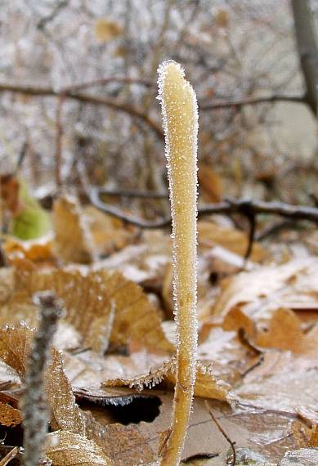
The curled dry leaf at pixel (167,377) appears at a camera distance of 21 centimetres.
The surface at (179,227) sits 17 centimetres from the camera.
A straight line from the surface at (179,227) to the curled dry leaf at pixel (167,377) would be 5 centimetres long.
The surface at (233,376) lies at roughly 25 centimetres from the camera.
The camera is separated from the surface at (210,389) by 21 centimetres.
